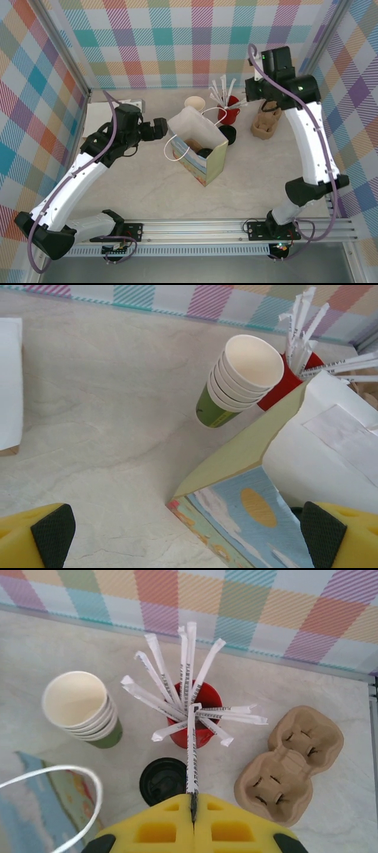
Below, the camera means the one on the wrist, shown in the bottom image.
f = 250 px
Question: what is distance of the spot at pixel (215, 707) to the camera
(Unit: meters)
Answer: 0.411

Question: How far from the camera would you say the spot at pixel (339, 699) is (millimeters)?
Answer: 554

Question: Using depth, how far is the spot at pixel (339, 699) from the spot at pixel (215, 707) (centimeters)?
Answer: 33.1

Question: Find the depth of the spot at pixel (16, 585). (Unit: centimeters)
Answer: 58.3

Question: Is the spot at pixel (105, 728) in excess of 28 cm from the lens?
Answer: Yes.

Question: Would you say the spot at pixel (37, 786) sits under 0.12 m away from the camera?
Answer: No.

